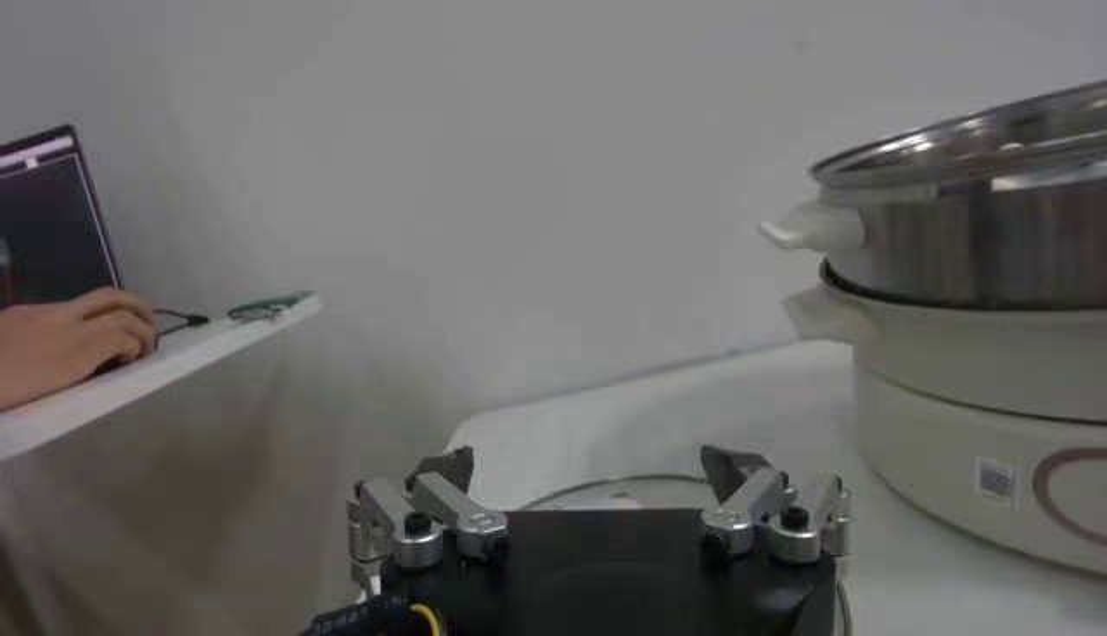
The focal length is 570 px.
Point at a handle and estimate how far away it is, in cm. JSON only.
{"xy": [824, 228], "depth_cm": 32.7}
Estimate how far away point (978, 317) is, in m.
0.27
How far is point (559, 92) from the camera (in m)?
0.64
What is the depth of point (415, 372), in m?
0.75
